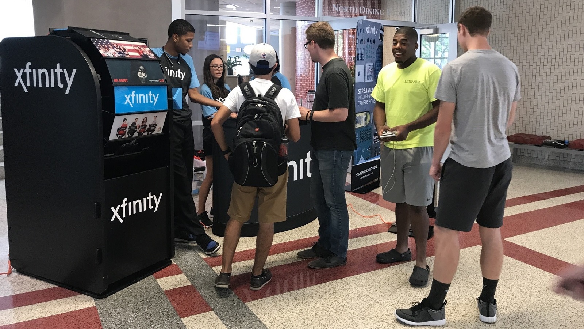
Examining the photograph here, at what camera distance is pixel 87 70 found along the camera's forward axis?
2447 mm

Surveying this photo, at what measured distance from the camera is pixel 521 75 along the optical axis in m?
7.45

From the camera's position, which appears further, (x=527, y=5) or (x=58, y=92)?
(x=527, y=5)

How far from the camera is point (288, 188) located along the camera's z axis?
3.90 metres

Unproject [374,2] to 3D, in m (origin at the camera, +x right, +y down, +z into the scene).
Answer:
(1.38, -2.71, 7.66)

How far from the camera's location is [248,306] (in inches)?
103

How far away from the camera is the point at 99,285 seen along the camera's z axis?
2670mm

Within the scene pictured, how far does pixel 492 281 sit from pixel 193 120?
13.9 feet

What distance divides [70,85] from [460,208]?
7.17 feet

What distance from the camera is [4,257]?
3.37 metres

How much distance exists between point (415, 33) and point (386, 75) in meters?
0.32

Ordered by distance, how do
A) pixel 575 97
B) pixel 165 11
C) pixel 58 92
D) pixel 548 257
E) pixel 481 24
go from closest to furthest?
pixel 481 24 < pixel 58 92 < pixel 548 257 < pixel 165 11 < pixel 575 97

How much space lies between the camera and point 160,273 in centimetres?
309

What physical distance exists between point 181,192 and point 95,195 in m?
0.99

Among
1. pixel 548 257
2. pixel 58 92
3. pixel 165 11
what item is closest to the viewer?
pixel 58 92

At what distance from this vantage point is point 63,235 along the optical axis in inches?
108

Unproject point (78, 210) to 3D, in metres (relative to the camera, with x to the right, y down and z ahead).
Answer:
(-1.24, 0.27, 2.66)

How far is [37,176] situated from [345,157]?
6.34 feet

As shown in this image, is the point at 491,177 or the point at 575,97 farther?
the point at 575,97

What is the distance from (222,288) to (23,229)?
1331 millimetres

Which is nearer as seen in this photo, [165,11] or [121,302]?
[121,302]

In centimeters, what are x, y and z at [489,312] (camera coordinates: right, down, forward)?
(107, 80, 247)

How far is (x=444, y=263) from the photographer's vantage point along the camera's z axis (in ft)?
7.61
